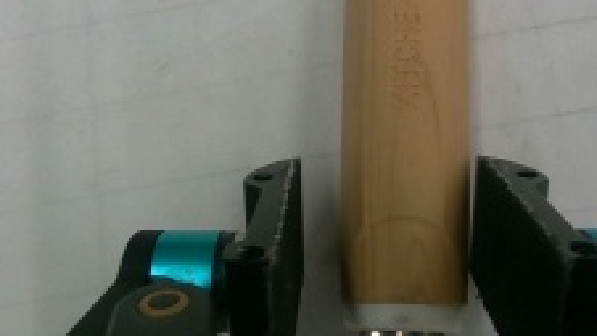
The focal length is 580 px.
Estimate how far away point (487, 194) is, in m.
0.09
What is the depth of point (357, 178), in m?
0.10
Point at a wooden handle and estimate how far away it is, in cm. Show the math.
Pixel: (405, 130)
Endpoints: (344, 99), (466, 99)
Size in the image = 466 − 344 = 122 px
Actual size ≈ 2.1 cm
Depth = focal length × actual size / size in the image = 580 × 2.1 / 122 = 10.0 cm
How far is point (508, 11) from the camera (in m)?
0.12
